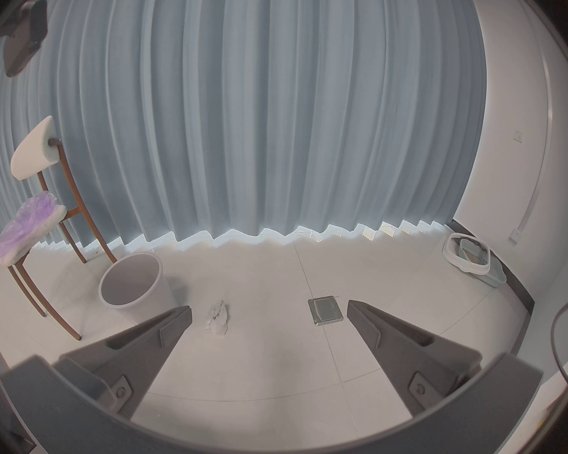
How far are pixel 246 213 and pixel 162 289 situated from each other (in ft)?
1.787

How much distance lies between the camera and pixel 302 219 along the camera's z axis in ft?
3.178

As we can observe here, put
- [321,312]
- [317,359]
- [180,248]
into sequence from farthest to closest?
[180,248] > [321,312] > [317,359]

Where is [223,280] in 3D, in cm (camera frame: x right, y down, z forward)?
(-26.1, 23.5, 69.8)

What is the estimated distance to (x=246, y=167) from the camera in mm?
710

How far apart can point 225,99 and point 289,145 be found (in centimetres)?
33.8

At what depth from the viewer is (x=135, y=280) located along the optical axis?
471 mm

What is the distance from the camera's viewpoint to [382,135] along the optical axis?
683 millimetres

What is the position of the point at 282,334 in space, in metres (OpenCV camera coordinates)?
(-0.002, 0.372, 0.529)

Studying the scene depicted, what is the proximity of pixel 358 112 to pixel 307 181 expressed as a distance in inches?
16.08

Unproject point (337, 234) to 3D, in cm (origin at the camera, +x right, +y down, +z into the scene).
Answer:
(33.7, 4.6, 105.4)

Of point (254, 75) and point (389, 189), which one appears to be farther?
point (389, 189)

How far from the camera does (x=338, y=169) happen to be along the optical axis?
0.781 meters

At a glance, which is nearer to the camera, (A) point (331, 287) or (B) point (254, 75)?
(B) point (254, 75)

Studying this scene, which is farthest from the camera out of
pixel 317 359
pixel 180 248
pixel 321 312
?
pixel 180 248

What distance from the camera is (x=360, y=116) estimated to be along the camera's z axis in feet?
2.104

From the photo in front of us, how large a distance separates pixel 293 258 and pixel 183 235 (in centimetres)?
61.3

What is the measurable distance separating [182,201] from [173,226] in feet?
0.466

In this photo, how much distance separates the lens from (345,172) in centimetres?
80.5

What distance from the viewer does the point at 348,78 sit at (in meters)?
0.539

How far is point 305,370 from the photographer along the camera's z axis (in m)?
0.429

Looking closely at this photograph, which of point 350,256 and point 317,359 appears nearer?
point 317,359

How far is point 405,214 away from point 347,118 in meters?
0.740
